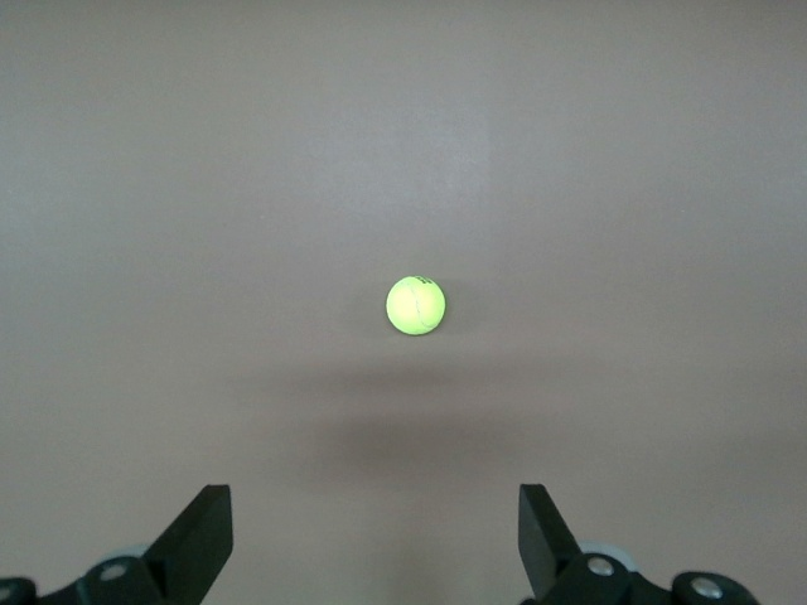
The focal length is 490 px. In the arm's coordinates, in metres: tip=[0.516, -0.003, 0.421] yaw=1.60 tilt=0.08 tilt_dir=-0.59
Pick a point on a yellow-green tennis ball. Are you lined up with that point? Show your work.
Yellow-green tennis ball: at (416, 301)
Going straight down, the gripper lands at: (413, 314)
Offset right in the picture ≈ 0.003 m
Offset up in the picture ≈ 0.014 m
Picture right, in the arm's axes = (cos(yaw), sin(yaw)) = (cos(1.60), sin(1.60)) = (-0.029, 1.000)
Picture up, in the arm's axes = (-sin(yaw), cos(yaw)) = (-1.000, -0.029)
Move = offset right × picture right + offset up × picture up = 0.003 × (-0.029, 1.000) + 0.014 × (-1.000, -0.029) = (-0.014, 0.003) m
New position = tip + move = (0.516, -0.003) + (-0.014, 0.003) = (0.502, 0.000) m
Distance to move = √((-0.014)² + 0.003²) = 0.014 m
Lined up (within 0.02 m)? 0.014 < 0.02, so yes
